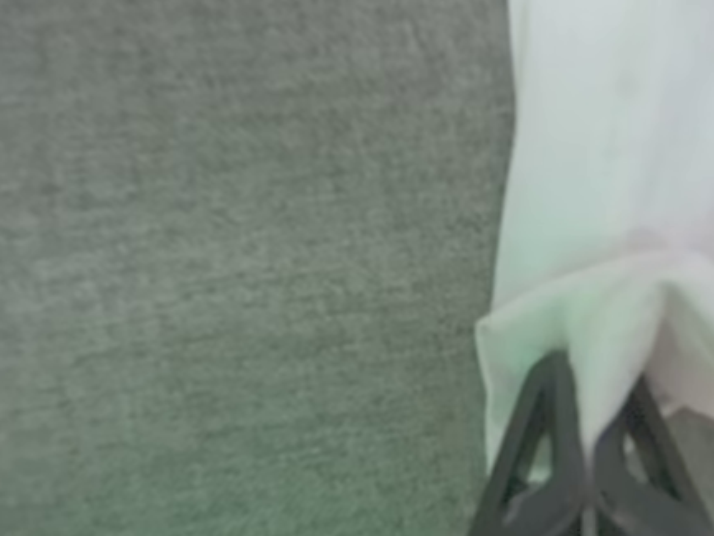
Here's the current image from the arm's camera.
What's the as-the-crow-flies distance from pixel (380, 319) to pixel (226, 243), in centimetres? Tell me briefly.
The vector from pixel (380, 319) to pixel (226, 243) has a length of 2.2 centimetres.
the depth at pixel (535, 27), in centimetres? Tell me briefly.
Measured from the camera, pixel (535, 27) is 10.4 centimetres away.
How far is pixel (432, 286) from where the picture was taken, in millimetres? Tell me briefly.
Pixel (432, 286) has a depth from the camera of 110 millimetres.
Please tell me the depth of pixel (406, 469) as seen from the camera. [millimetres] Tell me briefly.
Pixel (406, 469) is at a depth of 113 millimetres.
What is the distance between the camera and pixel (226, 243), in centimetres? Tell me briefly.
Pixel (226, 243) appears at a camera distance of 11.6 centimetres.
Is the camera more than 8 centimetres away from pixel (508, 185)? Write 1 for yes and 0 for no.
1
